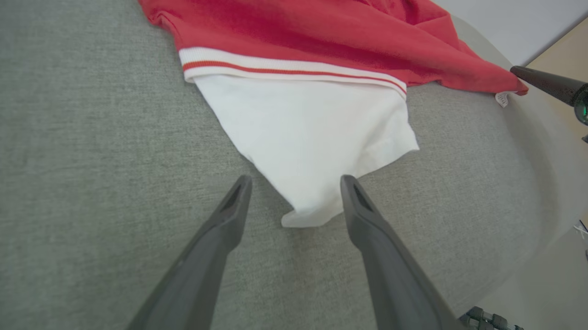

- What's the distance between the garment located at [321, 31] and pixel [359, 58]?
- 37 mm.
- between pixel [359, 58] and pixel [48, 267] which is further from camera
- Pixel [359, 58].
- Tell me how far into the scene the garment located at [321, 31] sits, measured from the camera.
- 148 mm.
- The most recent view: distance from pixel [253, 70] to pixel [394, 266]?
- 120 mm.
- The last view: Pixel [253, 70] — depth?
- 132 mm.
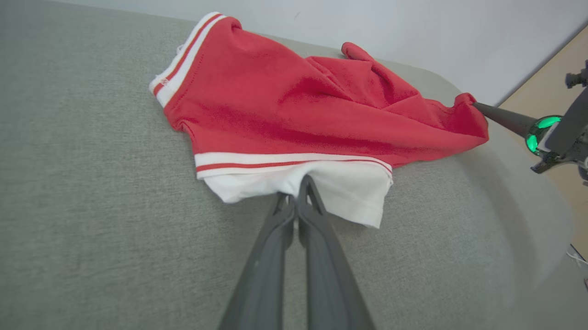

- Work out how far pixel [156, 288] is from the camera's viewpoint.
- 109 mm.
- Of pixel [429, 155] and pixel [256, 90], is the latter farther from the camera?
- No.
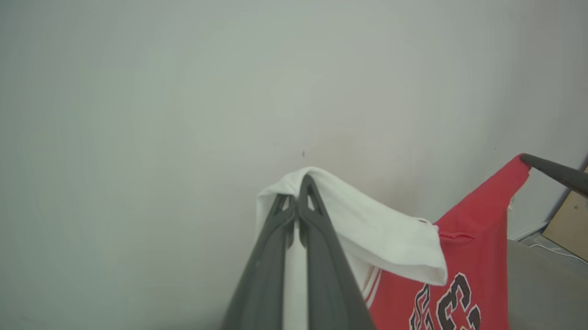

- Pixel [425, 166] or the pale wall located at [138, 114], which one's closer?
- The pale wall located at [138, 114].
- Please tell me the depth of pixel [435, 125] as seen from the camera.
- 359 mm.
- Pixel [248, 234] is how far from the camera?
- 319 mm.
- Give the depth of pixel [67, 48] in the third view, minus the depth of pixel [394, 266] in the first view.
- 121 mm.
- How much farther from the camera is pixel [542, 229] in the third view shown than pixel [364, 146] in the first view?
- 550 mm.
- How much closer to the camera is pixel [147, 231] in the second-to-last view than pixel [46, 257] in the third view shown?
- 121 mm.
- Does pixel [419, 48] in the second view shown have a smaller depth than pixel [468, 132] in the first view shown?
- No.
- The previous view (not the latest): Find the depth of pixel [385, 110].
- 245 mm.
